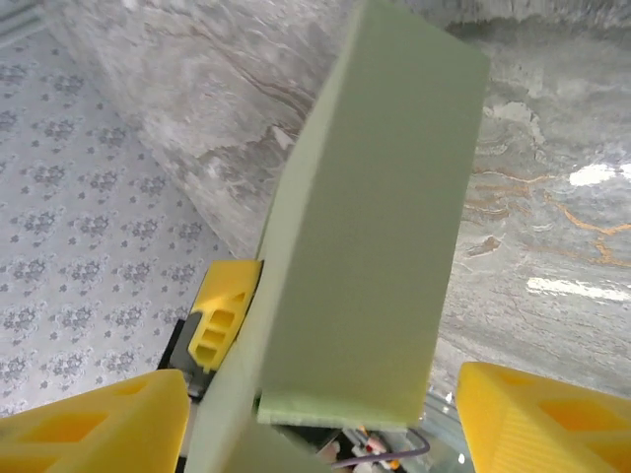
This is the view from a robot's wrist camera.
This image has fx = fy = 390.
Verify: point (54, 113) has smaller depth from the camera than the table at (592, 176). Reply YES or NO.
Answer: NO
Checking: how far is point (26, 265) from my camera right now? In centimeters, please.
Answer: It's about 67.4 centimeters away.
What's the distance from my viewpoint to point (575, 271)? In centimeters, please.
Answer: It's about 14.8 centimeters away.
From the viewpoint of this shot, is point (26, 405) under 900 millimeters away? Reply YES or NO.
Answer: YES
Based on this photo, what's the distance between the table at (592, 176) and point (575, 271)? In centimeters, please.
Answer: My estimate is 4.6 centimeters.
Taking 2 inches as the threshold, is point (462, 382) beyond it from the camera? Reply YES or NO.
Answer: YES
